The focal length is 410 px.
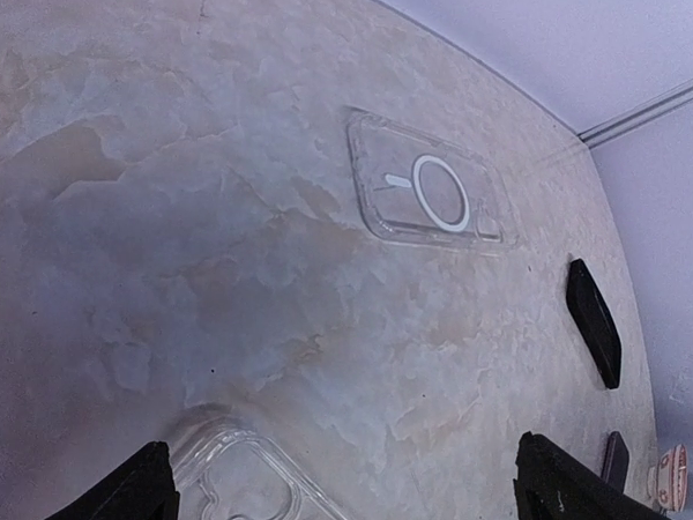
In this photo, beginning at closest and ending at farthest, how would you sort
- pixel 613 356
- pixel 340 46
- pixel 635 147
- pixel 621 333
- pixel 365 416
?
pixel 365 416 < pixel 340 46 < pixel 613 356 < pixel 621 333 < pixel 635 147

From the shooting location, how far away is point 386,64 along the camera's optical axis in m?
0.275

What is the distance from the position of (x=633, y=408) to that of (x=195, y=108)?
617 mm

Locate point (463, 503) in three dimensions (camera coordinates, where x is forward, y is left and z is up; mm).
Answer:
(195, -66, -136)

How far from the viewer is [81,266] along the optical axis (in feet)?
0.387

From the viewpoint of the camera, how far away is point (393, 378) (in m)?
0.190

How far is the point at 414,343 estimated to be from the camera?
20.5cm

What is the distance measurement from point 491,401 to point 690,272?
646 millimetres

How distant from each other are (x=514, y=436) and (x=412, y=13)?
395mm

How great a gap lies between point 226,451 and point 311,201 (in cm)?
11.6

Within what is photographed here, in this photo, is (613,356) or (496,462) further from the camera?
(613,356)

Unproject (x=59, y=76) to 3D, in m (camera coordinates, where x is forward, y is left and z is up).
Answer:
(0.126, 0.117, 0.075)

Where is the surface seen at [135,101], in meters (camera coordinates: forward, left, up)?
(0.146, 0.088, 0.067)

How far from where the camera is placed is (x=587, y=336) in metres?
0.361

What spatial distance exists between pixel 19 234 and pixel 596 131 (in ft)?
2.887

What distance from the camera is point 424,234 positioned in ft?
0.780

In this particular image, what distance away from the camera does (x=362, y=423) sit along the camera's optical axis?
0.171 meters

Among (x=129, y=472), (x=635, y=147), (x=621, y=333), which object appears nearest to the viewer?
(x=129, y=472)

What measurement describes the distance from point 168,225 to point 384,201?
12.0 centimetres

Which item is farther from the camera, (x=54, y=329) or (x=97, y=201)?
(x=97, y=201)

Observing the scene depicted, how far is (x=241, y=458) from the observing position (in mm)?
133

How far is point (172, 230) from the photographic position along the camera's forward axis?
144 millimetres

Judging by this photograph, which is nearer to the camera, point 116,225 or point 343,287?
point 116,225
